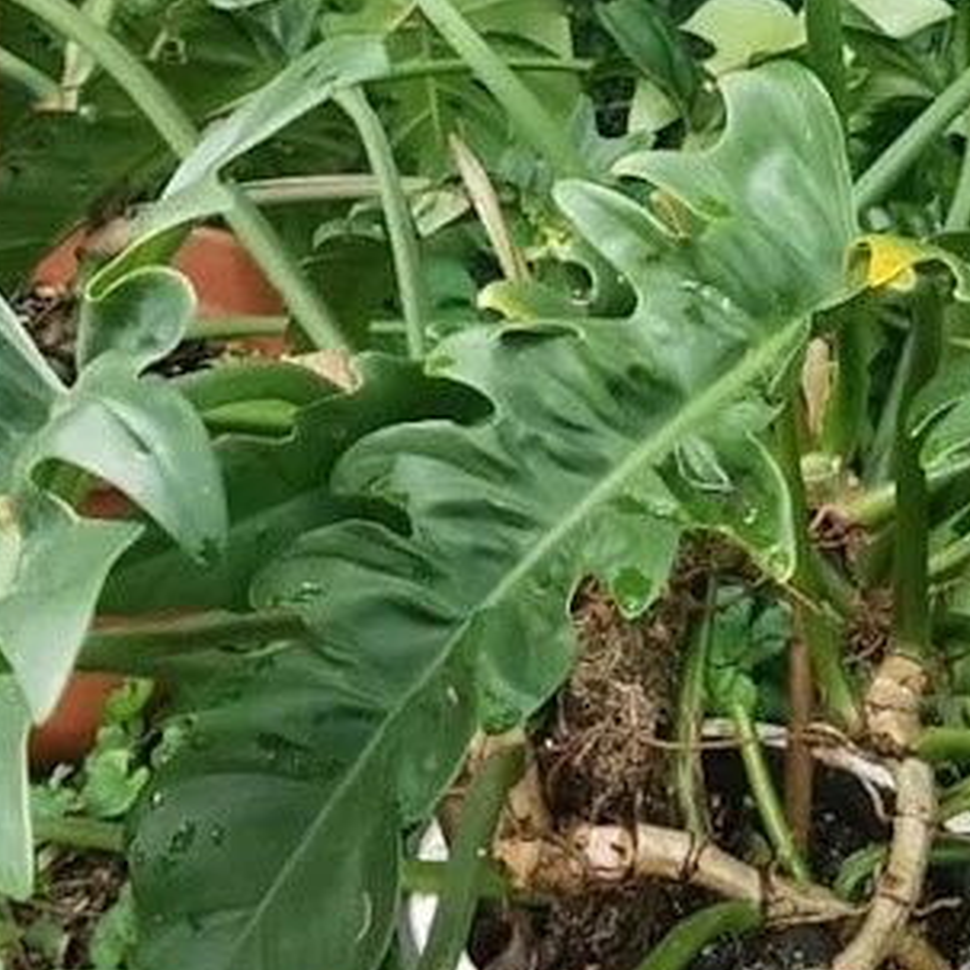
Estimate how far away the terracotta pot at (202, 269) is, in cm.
152.8
